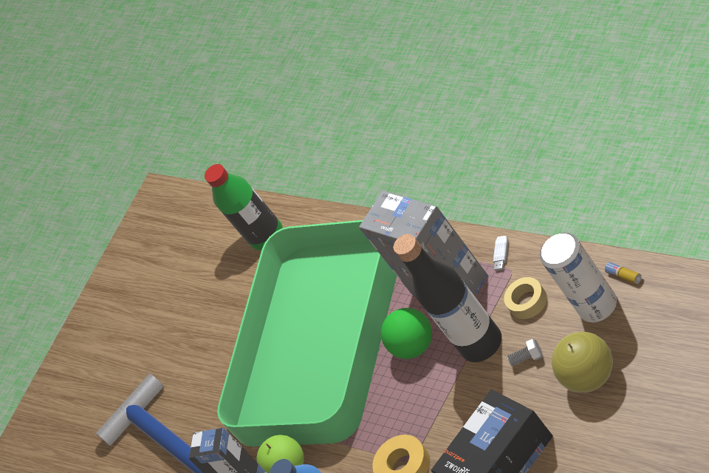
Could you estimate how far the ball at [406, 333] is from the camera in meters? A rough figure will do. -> 3.2 m
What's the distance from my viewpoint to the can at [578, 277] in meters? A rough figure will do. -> 3.1 m
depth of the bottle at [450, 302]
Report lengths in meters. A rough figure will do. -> 3.1 m
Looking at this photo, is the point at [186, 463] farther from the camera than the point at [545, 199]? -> no
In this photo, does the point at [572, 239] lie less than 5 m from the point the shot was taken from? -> yes
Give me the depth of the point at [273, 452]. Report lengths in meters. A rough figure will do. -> 3.2 m
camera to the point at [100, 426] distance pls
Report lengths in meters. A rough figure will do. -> 3.4 m
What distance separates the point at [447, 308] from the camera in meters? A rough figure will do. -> 3.1 m
